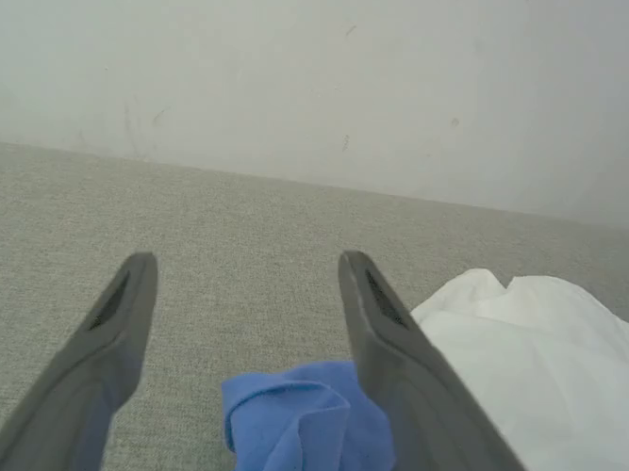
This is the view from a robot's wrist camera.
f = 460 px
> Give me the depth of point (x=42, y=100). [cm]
Somewhere near 49.9 cm.
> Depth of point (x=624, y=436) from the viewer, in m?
Close to 0.216 m.
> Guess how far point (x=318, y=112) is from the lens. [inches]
Roughly 21.5 in.
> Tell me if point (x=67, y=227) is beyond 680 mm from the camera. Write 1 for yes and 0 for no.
0
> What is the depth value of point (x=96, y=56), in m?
Estimated at 0.477 m.
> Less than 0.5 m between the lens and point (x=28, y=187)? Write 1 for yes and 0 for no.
1
